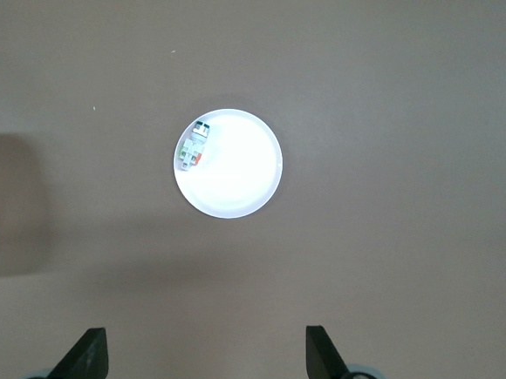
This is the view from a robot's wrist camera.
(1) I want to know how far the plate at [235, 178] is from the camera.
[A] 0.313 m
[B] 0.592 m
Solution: [B]
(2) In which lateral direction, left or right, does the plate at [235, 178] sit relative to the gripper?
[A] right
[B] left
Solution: [A]
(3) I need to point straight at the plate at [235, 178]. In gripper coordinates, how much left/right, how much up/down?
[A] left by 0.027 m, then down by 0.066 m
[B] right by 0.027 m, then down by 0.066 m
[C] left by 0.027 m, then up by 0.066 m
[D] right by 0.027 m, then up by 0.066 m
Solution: [D]
